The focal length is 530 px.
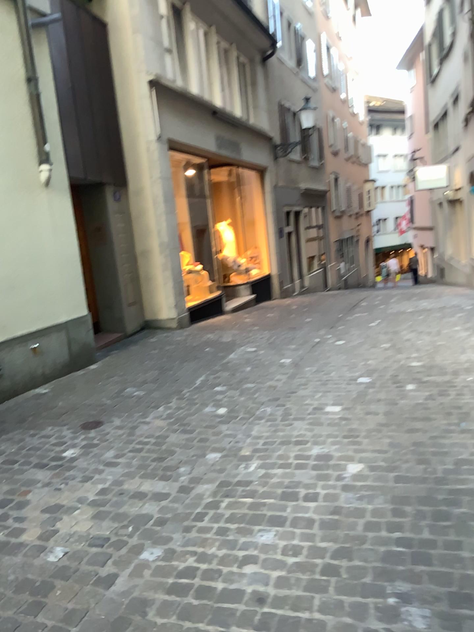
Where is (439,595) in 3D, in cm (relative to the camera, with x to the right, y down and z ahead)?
(70, 98, 181)

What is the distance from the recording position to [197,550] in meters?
2.23

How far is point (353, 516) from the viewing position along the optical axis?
234cm

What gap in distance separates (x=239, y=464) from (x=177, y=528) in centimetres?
69

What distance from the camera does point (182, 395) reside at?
4402mm

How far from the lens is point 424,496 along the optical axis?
2.44 metres

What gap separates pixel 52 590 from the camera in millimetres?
2064

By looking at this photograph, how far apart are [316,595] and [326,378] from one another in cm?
275

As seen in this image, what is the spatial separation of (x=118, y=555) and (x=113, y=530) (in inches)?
7.9

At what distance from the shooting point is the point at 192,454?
3.23m

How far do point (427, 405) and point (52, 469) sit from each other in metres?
2.46

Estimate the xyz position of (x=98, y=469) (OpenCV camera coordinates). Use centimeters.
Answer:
(-81, 94, 310)

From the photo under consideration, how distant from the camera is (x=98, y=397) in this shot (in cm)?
444

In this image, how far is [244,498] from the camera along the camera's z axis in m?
2.62

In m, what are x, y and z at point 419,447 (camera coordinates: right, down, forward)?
(1.03, 0.77, 2.95)

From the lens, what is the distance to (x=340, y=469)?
280cm

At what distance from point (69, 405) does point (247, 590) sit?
2740 millimetres
